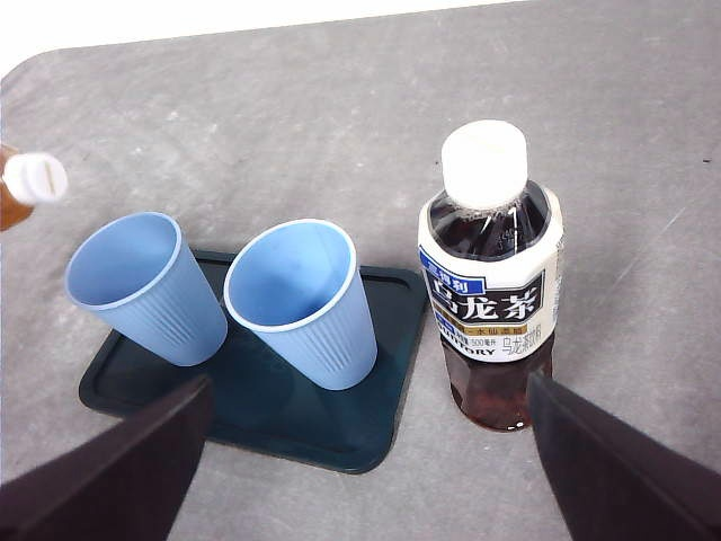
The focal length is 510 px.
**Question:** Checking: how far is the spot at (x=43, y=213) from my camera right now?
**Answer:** Around 57.9 centimeters.

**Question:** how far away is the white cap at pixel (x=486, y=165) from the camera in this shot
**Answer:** Around 18.3 centimeters.

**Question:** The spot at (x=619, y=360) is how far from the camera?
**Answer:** Around 33.5 centimeters.

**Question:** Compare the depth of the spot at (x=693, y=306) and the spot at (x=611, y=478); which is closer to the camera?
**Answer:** The spot at (x=611, y=478).

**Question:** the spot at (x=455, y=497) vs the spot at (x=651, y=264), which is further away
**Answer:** The spot at (x=651, y=264).

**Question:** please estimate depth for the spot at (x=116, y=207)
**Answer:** Around 55.5 centimeters.

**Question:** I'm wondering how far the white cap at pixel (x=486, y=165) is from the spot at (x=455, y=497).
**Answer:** Around 21.6 centimeters.

